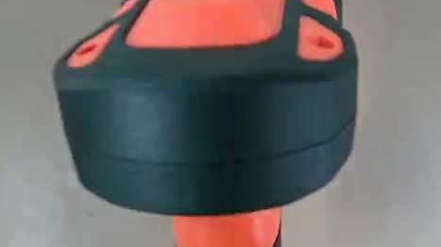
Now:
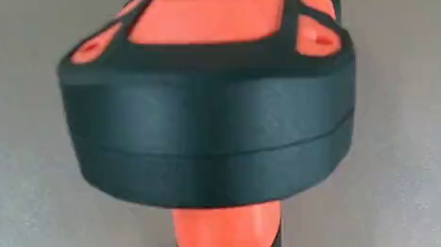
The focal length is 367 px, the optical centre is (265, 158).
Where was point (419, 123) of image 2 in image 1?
[408, 102]
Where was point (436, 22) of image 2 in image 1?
[418, 29]
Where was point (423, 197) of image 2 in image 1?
[412, 156]
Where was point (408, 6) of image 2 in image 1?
[397, 18]
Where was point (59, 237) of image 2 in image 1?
hidden
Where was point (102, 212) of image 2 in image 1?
hidden
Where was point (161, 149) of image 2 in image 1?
moved
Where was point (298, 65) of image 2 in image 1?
on the gripper
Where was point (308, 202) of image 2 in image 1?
hidden
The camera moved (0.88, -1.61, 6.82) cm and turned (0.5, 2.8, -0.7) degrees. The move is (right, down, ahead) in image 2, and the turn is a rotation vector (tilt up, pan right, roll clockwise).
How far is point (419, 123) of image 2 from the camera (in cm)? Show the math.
Same point in image 1: (408, 102)
Lens distortion: small
Corrected for the turn = (408, 102) rotated by (-0.5, -2.8, 0.7) degrees = (388, 108)
Disparity in x = 388 - 419 = -31 px
Pixels from centre = 388 - 265 = 123 px
Depth = (focal length * move right - pixels from centre * move ahead) / disparity = (367 * 0.88 - 123 * 6.82) / (-31) = (322.96 - 838.86) / (-31) = -515.9 / (-31) = 16.6 cm
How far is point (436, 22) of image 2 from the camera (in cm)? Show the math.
Same point in image 1: (418, 29)
Lens distortion: small
Corrected for the turn = (418, 29) rotated by (-0.5, -2.8, 0.7) degrees = (398, 37)
Disparity in x = 398 - 436 = -38 px
Pixels from centre = 398 - 265 = 133 px
Depth = (focal length * move right - pixels from centre * move ahead) / disparity = (367 * 0.88 - 133 * 6.82) / (-38) = (322.96 - 907.06) / (-38) = -584.1 / (-38) = 15.4 cm
